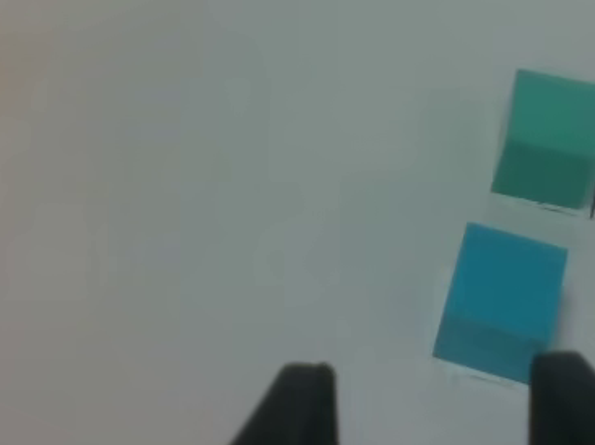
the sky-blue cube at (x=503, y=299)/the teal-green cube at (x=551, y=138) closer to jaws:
The sky-blue cube
